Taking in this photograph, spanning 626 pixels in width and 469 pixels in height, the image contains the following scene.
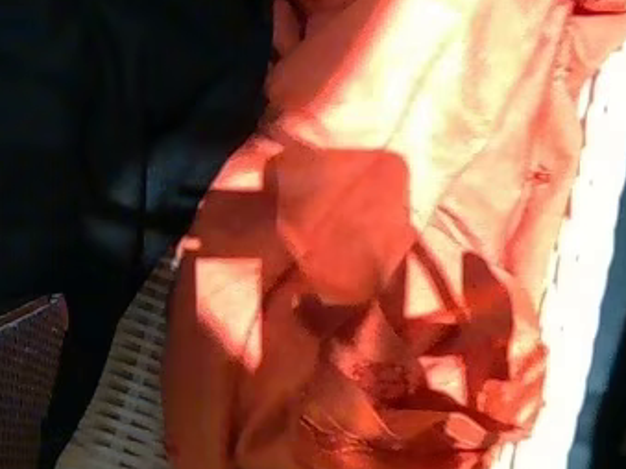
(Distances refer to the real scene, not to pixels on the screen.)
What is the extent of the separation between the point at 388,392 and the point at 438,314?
1.11 inches

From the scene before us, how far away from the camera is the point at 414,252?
0.222 metres

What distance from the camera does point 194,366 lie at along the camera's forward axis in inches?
8.54

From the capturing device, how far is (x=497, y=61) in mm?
222

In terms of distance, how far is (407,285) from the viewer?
22.0 centimetres

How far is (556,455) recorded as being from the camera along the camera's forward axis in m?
0.222

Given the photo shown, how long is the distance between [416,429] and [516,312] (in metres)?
0.047

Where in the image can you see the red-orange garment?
[405, 192]

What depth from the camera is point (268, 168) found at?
0.720ft

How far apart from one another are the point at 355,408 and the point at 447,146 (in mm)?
83

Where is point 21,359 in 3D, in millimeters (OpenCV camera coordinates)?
(-37, 16, 91)

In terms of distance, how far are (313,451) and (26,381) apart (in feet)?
0.430

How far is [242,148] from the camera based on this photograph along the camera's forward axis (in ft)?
0.744

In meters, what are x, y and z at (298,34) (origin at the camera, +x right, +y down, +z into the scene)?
(-0.005, -0.065, 0.235)

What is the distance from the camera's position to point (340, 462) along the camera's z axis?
0.209m
